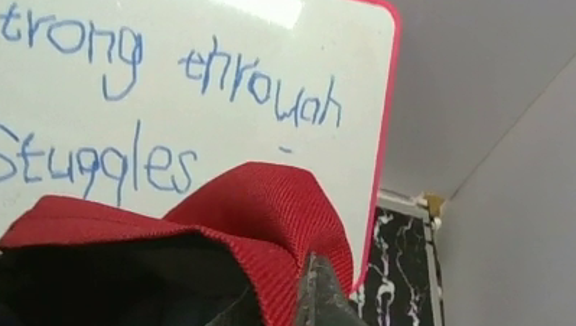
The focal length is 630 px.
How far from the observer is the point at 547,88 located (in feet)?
2.265

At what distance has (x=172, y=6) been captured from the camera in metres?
0.569

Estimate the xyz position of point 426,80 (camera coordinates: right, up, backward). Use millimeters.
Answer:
(158, 93, -706)

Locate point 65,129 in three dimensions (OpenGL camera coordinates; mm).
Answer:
(-190, 28, -553)

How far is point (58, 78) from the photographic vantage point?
0.549m

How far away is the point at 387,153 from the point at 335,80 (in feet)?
0.689

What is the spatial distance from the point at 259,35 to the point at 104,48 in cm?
13.7

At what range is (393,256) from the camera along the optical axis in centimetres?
75.3

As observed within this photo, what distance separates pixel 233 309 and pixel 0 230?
49.8cm

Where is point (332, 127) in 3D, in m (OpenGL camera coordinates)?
(0.045, 0.034, -0.616)

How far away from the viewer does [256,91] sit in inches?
23.38

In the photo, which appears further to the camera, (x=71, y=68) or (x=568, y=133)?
(x=568, y=133)

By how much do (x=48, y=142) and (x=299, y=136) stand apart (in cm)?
22.4

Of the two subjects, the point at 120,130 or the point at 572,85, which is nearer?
the point at 120,130

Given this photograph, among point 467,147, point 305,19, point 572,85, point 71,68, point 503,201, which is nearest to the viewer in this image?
point 71,68

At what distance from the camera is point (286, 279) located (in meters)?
0.121

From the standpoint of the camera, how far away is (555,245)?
23.35 inches

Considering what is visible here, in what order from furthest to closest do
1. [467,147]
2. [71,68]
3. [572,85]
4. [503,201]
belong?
1. [467,147]
2. [503,201]
3. [572,85]
4. [71,68]

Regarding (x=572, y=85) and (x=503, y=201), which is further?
(x=503, y=201)

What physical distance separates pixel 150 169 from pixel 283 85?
146 mm

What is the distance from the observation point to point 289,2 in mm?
595

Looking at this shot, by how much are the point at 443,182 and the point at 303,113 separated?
301 mm

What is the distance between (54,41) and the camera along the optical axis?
0.546 meters
